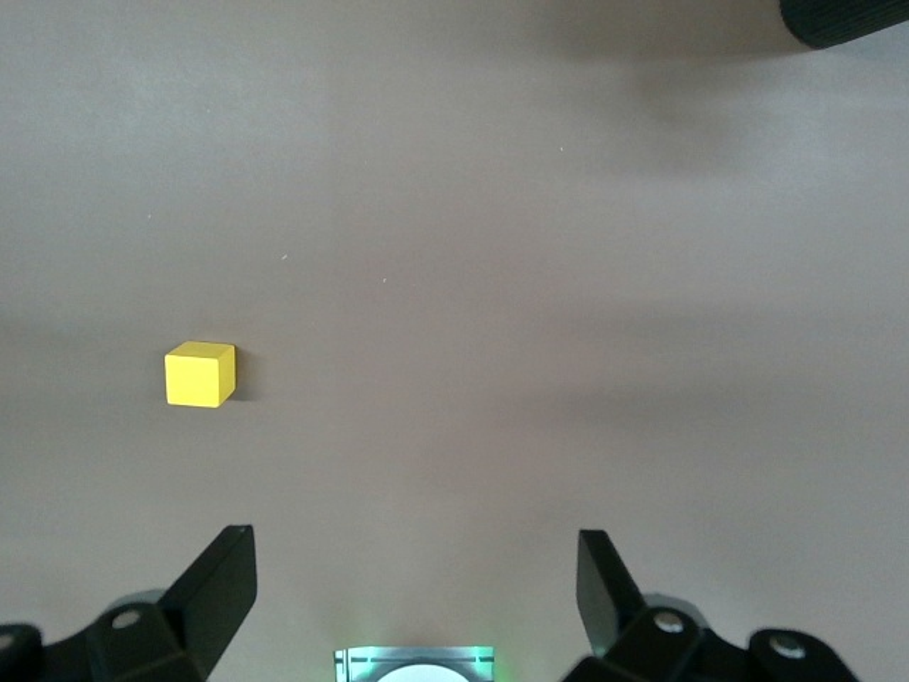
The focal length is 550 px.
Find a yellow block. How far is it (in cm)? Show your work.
Position in the image: (200, 370)
Opposite edges: (200, 343), (200, 405)
Apparent size = 405 − 343 = 62 px
Real size ≈ 6.2 cm
Depth = focal length × real size / apparent size = 550 × 6.2 / 62 = 55.0 cm
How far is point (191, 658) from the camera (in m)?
0.10
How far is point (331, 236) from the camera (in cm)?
52.8
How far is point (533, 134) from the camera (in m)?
0.51
